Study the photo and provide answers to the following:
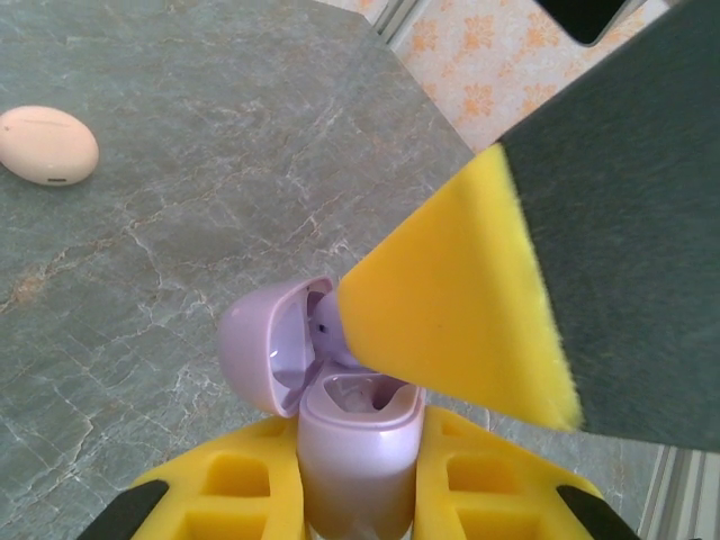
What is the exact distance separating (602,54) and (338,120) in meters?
0.360

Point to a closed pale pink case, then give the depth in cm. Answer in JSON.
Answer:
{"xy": [45, 144], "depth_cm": 23.9}

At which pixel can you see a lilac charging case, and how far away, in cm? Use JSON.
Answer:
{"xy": [358, 433], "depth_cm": 6.4}

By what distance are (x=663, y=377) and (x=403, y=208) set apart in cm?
40.8

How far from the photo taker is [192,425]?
0.222m

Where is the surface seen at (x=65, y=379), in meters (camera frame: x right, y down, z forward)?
(-0.133, 0.050, 0.202)

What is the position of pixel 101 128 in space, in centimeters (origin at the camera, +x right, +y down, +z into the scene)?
(-16.8, -9.4, 29.1)

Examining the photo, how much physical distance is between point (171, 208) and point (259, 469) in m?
0.253

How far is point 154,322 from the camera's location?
24.0 centimetres

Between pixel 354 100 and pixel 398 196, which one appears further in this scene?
pixel 354 100

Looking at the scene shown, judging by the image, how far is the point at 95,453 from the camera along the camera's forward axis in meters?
0.193

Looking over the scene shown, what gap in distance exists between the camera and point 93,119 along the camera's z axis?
29.1cm

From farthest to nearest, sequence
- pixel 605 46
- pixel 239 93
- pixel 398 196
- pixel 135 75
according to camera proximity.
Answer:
pixel 605 46 → pixel 398 196 → pixel 239 93 → pixel 135 75

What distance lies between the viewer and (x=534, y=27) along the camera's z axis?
1.965ft

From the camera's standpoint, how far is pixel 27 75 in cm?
28.1

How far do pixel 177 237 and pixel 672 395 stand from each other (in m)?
0.277

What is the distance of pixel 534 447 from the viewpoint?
1.176 feet

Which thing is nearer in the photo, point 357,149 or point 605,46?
point 357,149

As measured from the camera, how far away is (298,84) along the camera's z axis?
0.464 m
